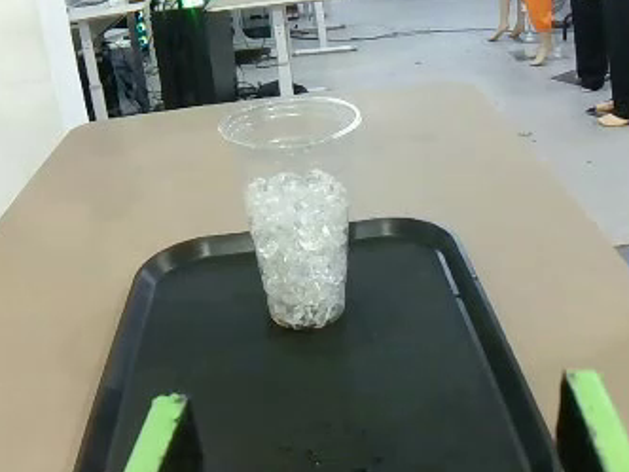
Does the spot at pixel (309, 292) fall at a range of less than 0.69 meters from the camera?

Yes

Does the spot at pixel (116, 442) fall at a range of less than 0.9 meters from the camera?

Yes

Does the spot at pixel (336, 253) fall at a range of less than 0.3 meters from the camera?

No

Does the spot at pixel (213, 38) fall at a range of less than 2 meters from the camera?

No

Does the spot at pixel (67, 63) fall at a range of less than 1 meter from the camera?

No

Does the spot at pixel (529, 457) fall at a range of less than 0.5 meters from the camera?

Yes

